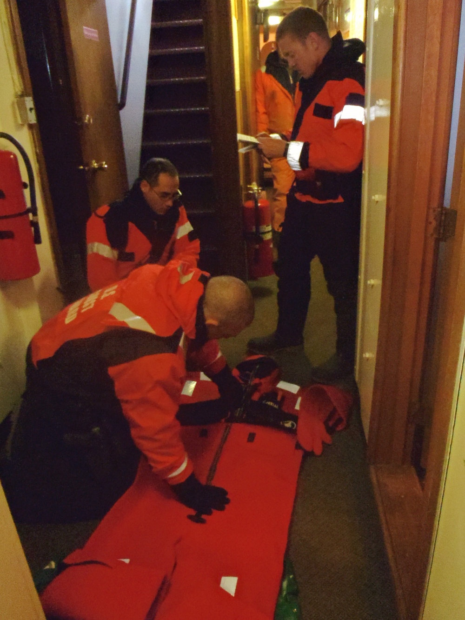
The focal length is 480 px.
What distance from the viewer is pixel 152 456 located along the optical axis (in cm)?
138

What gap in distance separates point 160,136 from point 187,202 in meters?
0.64

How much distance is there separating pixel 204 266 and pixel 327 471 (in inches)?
80.6

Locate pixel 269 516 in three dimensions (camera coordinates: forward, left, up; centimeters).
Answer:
(149, -12, -64)

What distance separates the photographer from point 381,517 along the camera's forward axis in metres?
1.50

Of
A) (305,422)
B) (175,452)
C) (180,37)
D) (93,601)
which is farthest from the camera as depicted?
(180,37)

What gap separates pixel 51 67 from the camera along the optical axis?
3.25 metres

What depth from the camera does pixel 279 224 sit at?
13.8ft

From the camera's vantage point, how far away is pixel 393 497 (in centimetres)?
156

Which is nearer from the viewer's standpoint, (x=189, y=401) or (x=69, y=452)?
(x=69, y=452)

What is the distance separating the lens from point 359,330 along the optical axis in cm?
204

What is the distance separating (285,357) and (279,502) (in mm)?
1038

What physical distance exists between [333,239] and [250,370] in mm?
688

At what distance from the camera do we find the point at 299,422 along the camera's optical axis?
1.80m

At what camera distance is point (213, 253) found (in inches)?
136

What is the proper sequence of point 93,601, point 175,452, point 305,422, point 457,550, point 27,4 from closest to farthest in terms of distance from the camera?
1. point 457,550
2. point 93,601
3. point 175,452
4. point 305,422
5. point 27,4

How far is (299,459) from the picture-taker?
1.72 metres

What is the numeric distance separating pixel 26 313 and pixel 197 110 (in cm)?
230

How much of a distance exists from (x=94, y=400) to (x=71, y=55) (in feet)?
6.07

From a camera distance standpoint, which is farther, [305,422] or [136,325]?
[305,422]

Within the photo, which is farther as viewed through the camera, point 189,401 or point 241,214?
point 241,214

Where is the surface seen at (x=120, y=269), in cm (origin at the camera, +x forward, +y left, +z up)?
(235, 55, 20)

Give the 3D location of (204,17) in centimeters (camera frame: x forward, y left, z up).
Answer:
(280, 16, 172)
